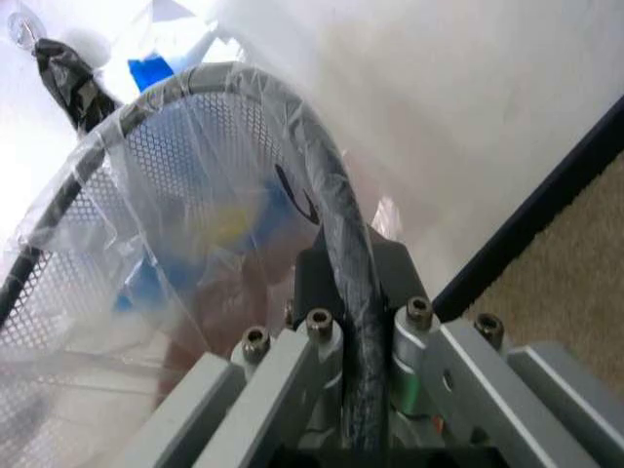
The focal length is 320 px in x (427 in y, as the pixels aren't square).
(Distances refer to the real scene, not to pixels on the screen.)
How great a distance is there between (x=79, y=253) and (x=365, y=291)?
0.540 feet

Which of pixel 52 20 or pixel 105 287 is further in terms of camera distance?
pixel 52 20

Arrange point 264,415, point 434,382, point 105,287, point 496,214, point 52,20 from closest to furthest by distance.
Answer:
1. point 264,415
2. point 434,382
3. point 105,287
4. point 52,20
5. point 496,214

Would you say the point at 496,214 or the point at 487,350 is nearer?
the point at 487,350

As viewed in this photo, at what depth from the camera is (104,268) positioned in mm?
180

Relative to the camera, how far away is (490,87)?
0.40m

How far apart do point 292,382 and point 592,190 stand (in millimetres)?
540

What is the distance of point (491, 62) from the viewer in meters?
0.39

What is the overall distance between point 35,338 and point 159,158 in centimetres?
10.2

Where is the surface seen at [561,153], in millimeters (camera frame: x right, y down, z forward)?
(345, -86, 431)

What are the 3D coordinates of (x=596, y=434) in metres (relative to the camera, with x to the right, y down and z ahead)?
(0.055, 0.029, 0.061)

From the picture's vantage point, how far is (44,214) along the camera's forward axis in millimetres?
165

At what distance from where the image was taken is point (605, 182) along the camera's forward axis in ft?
1.39

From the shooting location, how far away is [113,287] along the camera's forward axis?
0.18 m

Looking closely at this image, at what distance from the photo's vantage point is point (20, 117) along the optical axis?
388 millimetres

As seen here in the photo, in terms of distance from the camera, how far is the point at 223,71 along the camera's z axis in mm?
135

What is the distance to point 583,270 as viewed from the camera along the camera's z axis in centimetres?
40.2

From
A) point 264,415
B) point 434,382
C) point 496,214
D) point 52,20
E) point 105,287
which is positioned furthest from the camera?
point 496,214

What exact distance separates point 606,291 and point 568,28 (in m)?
0.24

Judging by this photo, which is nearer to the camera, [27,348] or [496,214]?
[27,348]

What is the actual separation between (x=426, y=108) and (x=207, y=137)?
329 mm

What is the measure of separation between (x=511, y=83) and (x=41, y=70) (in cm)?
55.9

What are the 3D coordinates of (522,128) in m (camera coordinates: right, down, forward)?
(0.282, -0.108, 0.416)
